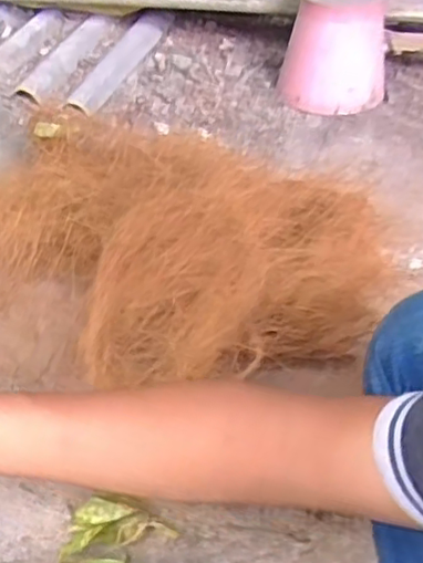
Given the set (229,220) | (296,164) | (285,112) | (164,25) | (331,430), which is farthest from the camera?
(164,25)

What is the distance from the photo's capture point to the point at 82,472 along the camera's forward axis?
40.2cm

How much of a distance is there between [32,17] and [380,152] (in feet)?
1.836

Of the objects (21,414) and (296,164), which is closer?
(21,414)

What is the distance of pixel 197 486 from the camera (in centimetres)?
39.2

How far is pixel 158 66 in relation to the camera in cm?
103.9

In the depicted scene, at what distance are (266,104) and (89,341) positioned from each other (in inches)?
22.50

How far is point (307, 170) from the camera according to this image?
2.834 ft

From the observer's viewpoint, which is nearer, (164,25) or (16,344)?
(16,344)

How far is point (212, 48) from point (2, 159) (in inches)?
17.34

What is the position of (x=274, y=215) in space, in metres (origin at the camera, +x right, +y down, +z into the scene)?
(0.054, -0.058, 0.612)

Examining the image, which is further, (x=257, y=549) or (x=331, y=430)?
(x=257, y=549)

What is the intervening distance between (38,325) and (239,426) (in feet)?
0.920

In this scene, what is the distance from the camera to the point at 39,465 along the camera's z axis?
0.404m

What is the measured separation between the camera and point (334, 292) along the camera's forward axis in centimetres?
56.9

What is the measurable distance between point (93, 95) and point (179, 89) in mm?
132

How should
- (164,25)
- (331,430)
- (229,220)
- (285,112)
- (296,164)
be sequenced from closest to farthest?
(331,430) < (229,220) < (296,164) < (285,112) < (164,25)

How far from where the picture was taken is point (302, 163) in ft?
2.888

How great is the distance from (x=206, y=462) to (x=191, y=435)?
0.018 m

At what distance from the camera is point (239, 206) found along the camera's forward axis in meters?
0.569

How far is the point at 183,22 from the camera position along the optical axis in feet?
3.567

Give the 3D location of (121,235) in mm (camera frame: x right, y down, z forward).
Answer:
(-78, -40, 579)

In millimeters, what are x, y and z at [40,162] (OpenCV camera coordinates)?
(-185, -129, 719)
